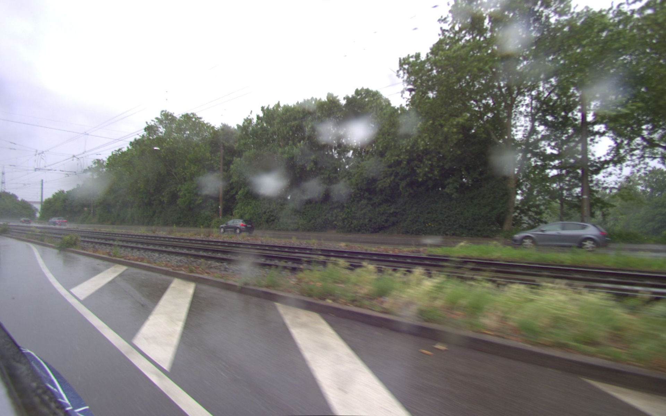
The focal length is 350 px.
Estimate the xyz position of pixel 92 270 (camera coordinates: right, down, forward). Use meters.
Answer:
(-6.46, 1.70, 9.50)

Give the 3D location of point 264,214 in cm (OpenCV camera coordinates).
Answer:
(-742, 92, 4047)

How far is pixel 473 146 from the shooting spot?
87.4ft

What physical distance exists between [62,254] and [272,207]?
25.9 metres

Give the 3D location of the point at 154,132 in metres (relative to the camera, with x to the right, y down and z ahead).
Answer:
(-26.28, -10.99, 52.43)

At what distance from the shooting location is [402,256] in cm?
1272

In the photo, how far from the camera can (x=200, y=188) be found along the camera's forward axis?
49248 mm

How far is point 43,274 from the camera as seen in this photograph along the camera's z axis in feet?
29.2

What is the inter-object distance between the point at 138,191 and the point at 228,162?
2571cm

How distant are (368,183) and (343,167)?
460 centimetres

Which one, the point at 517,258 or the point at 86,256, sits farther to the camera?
the point at 86,256

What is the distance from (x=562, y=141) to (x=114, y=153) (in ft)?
240

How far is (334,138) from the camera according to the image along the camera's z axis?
3560 cm

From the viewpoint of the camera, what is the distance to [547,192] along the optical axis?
27.6 m

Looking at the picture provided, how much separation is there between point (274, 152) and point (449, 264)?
31.8 metres

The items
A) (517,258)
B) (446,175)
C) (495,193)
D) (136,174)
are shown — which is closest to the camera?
(517,258)

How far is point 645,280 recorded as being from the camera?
7.96m

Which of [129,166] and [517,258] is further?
[129,166]

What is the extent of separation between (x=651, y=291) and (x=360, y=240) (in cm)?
2224

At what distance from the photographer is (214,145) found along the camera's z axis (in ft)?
170

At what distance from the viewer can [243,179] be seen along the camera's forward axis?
42.0 m

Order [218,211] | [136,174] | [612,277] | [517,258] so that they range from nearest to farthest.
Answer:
[612,277], [517,258], [218,211], [136,174]

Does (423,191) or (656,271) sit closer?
(656,271)
